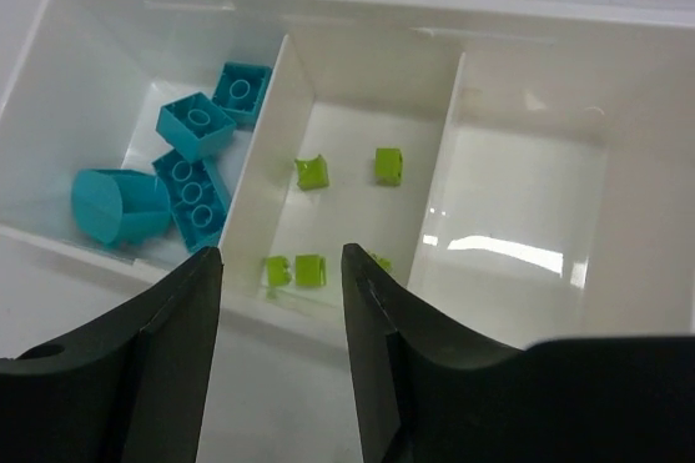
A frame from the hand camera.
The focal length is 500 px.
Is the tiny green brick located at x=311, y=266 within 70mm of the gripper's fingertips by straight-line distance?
No.

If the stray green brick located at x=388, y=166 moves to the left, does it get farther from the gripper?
No.

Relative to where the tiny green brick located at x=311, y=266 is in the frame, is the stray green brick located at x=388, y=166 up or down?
Up.

